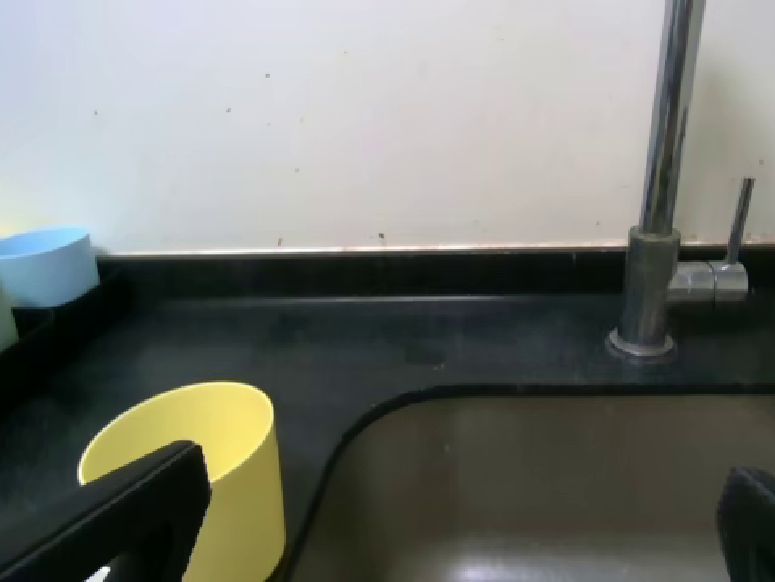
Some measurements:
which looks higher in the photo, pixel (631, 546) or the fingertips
The fingertips are higher in the photo.

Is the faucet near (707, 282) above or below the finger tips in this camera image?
The faucet near (707, 282) appears above the finger tips in the camera image.

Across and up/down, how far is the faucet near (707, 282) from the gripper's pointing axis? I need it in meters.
The gripper should go 0.171 m right and 0.094 m down.

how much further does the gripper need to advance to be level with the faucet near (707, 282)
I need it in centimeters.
27.1 cm forward.

